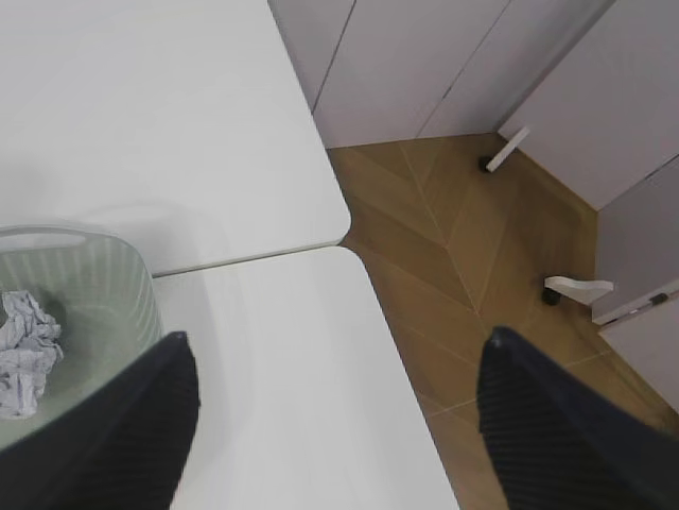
### How far is the basket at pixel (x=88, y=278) from the end of the gripper fingers?
342 mm

